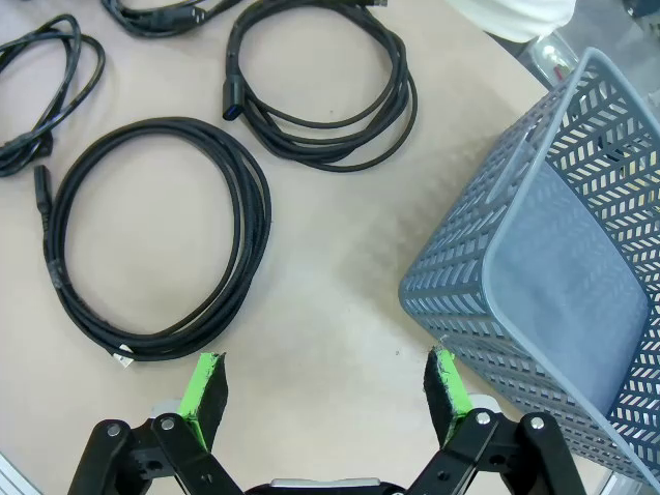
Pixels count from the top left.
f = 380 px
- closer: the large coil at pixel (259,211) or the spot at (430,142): large coil at pixel (259,211)
